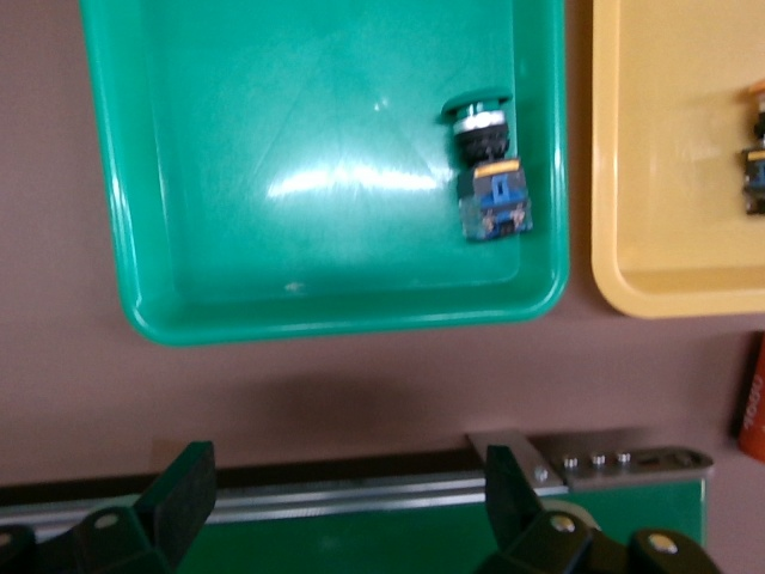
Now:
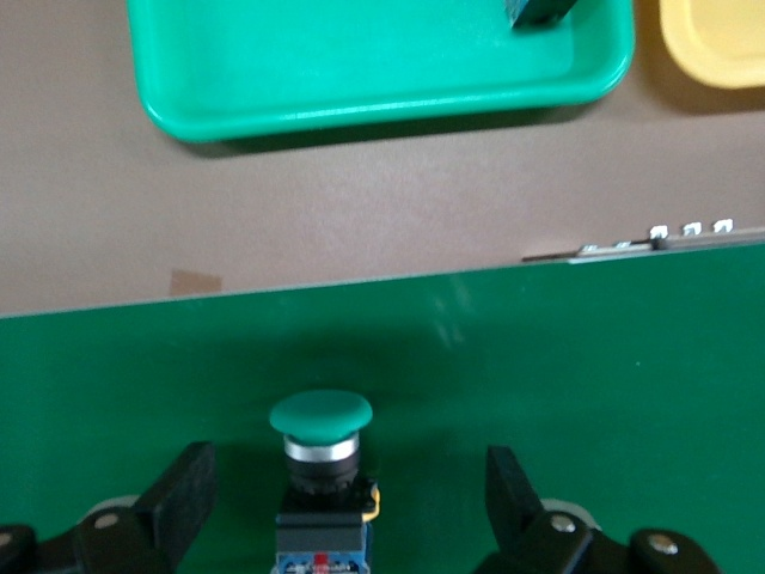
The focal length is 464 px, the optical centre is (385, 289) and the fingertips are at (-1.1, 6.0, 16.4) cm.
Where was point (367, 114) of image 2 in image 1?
[335, 329]
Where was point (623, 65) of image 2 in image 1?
[557, 292]
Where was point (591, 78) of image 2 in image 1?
[530, 301]
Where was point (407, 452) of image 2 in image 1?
out of view
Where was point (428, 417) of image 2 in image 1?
out of view
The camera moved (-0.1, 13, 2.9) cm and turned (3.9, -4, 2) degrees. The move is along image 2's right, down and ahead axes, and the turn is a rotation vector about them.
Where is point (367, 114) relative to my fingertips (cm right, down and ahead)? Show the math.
Match in image 1: (335, 329)
Lens distortion: small
Without the rotation = (335, 329) rotated by (-3.9, 4, -2) degrees = (369, 362)
Disparity in y = 362 - 114 = 248 px
Pixels from centre = 362 - 289 = 73 px
Depth = (focal length * move down - pixels from centre * move ahead) / disparity = (464 * 13 - 73 * 2.9) / 248 = (6032 - 211.7) / 248 = 5820.3 / 248 = 23.5 cm
Right of the camera = (x - centre x) * depth / focal length = (367 - 385) * 23.5 / 464 = -0.9 cm
Down from the camera = (y - centre y) * depth / focal length = (114 - 289) * 23.5 / 464 = -8.9 cm
Offset = (right, down, depth) - fingertips = (-0.9, -8.9, 23.5) - (-1.1, 6.0, 16.4) = (0.2, -14.9, 7.1) cm
Would closing now pinch that exact spot? no
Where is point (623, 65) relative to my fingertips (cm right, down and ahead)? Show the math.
Match in image 1: (557, 292)
Lens distortion: small
Without the rotation = (557, 292) rotated by (-3.9, 4, -2) degrees = (596, 317)
Disparity in y = 317 - 65 = 252 px
Pixels from centre = 317 - 289 = 28 px
Depth = (focal length * move down - pixels from centre * move ahead) / disparity = (464 * 13 - 28 * 2.9) / 252 = (6032 - 81.2) / 252 = 5950.8 / 252 = 23.6 cm
Right of the camera = (x - centre x) * depth / focal length = (623 - 385) * 23.6 / 464 = 12.1 cm
Down from the camera = (y - centre y) * depth / focal length = (65 - 289) * 23.6 / 464 = -11.4 cm
Offset = (right, down, depth) - fingertips = (12.1, -11.4, 23.6) - (-1.1, 6.0, 16.4) = (13.2, -17.4, 7.2) cm
Would closing now pinch that exact spot? no
